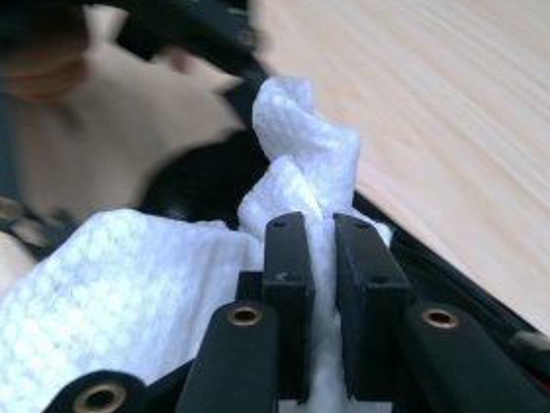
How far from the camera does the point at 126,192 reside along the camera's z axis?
17.2cm

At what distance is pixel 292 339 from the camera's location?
7.1 centimetres

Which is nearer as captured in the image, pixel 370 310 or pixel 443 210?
pixel 370 310

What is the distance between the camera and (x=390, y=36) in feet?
0.896

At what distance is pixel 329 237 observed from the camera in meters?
0.093

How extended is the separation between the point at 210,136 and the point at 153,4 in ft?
0.261

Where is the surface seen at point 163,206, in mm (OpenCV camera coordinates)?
(-37, 0, 142)

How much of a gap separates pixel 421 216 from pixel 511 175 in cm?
5.9

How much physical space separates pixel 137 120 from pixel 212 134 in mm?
36

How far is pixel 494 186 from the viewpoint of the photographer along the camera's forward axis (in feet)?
0.651

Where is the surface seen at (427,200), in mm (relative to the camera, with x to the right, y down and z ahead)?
(68, -2, 189)

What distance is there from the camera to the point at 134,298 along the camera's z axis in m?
0.084

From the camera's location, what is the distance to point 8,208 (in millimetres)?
100

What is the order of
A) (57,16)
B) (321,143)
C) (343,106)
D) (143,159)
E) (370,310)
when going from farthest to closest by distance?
(343,106)
(143,159)
(57,16)
(321,143)
(370,310)

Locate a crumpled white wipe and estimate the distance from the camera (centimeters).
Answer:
(85, 306), 8.1 centimeters

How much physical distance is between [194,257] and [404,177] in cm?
13.1

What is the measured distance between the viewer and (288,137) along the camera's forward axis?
0.105 m

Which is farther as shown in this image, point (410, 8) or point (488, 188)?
point (410, 8)
